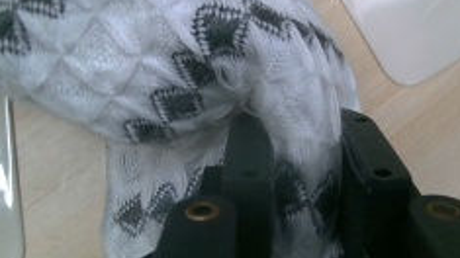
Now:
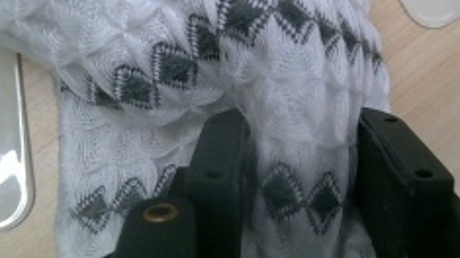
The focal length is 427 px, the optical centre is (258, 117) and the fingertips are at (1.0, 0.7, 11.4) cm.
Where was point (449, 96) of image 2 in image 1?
[423, 151]
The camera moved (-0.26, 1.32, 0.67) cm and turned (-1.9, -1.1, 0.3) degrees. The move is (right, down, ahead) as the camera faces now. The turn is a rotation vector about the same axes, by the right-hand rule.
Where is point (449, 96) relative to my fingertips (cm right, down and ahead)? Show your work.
Match in image 1: (423, 151)
Lens distortion: small
Without the rotation = (423, 151) rotated by (1.9, 1.1, -0.3) degrees = (432, 136)
Shift in y = 136 - 96 = 40 px
Pixels from centre = 136 - 117 = 19 px
Depth = (focal length · move down - pixels from centre · move ahead) / shift = (427 · 1.32 - 19 · 0.67) / 40 = (563.64 - 12.73) / 40 = 550.91 / 40 = 13.8 cm
Right of the camera = (x - centre x) · depth / focal length = (449 - 258) · 13.8 / 427 = 6.2 cm
Down from the camera = (y - centre y) · depth / focal length = (96 - 117) · 13.8 / 427 = -0.7 cm
Offset = (right, down, depth) - fingertips = (6.2, -0.7, 13.8) - (1.0, 0.7, 11.4) = (5.2, -1.4, 2.4) cm
Between the fingers? no
